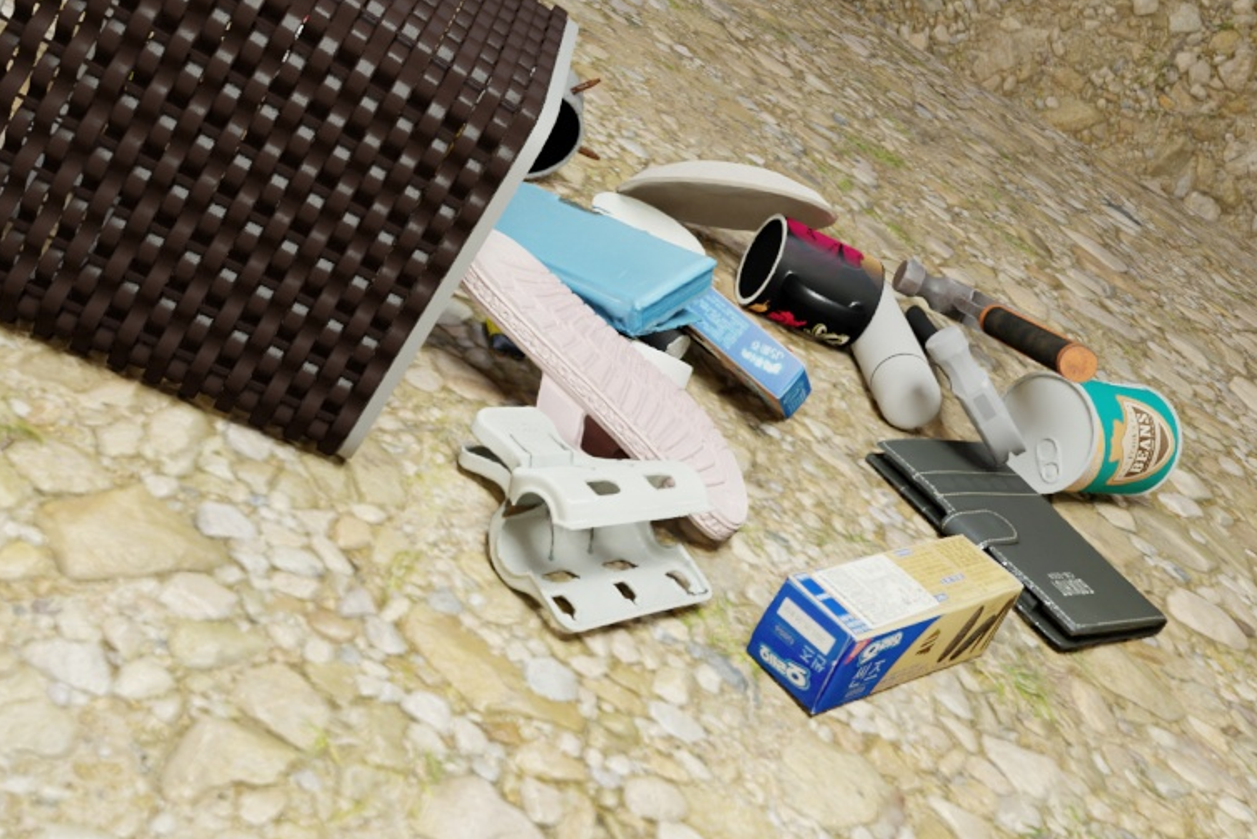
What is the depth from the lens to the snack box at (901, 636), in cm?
89.7
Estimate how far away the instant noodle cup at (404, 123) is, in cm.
99.0
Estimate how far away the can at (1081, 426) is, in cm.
129.2
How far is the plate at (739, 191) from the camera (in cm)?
129.3
